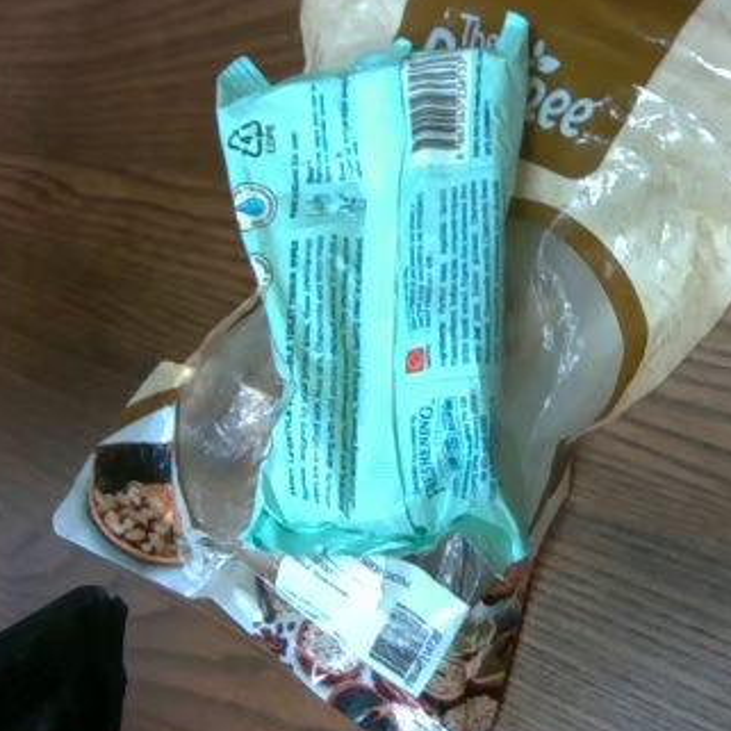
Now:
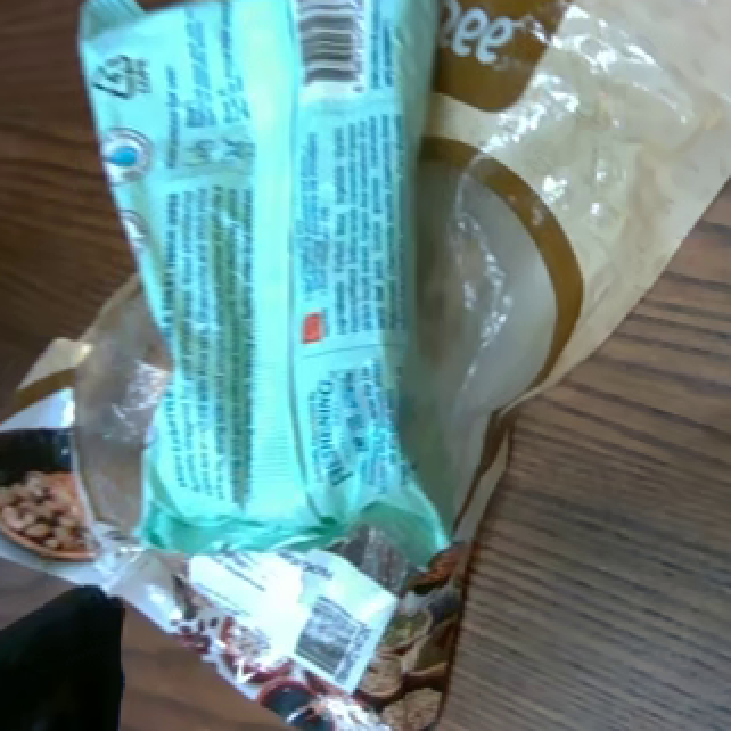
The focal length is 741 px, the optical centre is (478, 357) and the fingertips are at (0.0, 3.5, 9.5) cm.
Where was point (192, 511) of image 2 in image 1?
[296, 517]
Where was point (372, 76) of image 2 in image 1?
[473, 146]
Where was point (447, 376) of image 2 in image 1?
[521, 408]
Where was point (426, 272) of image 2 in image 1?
[508, 316]
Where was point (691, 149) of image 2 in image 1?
out of view
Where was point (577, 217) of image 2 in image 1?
[644, 271]
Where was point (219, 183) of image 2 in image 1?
[335, 232]
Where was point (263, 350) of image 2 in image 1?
[368, 378]
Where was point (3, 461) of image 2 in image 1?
[109, 470]
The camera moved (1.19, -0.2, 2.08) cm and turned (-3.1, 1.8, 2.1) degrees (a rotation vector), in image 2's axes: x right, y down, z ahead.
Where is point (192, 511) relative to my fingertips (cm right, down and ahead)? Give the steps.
Match in image 1: (296, 517)
Lens distortion: small
With the camera's turn undone = (296, 517) rotated by (3.1, -1.8, -2.1) degrees = (278, 484)
Disparity in x = 278 − 192 = 86 px
Pixels from centre = 278 − 478 = -200 px
Depth = (focal length × move right − pixels from centre × move ahead) / disparity = (741 × 1.19 − (-200) × 2.08) / 86 = (881.79 − (-416)) / 86 = 1297.79 / 86 = 15.1 cm
Right of the camera = (x − centre x) × depth / focal length = (192 − 478) × 15.1 / 741 = -5.8 cm
Down from the camera = (y − centre y) × depth / focal length = (511 − 357) × 15.1 / 741 = 3.1 cm
Offset = (right, down, depth) − fingertips = (-5.8, 3.1, 15.1) − (0.0, 3.5, 9.5) = (-5.8, -0.4, 5.6) cm
Would closing now pinch that exact spot? no
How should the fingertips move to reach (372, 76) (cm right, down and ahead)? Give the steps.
Match in image 1: (473, 146)
Lens distortion: small
With the camera's turn undone = (473, 146) rotated by (3.1, -1.8, -2.1) degrees = (441, 102)
Disparity in x = 441 − 372 = 69 px
Pixels from centre = 441 − 478 = -37 px
Depth = (focal length × move right − pixels from centre × move ahead) / disparity = (741 × 1.19 − (-37) × 2.08) / 69 = (881.79 − (-76.96)) / 69 = 958.75 / 69 = 13.9 cm
Right of the camera = (x − centre x) × depth / focal length = (372 − 478) × 13.9 / 741 = -2.0 cm
Down from the camera = (y − centre y) × depth / focal length = (76 − 357) × 13.9 / 741 = -5.3 cm
Offset = (right, down, depth) − fingertips = (-2.0, -5.3, 13.9) − (0.0, 3.5, 9.5) = (-2.0, -8.8, 4.4) cm
Would closing now pinch that exact spot? no
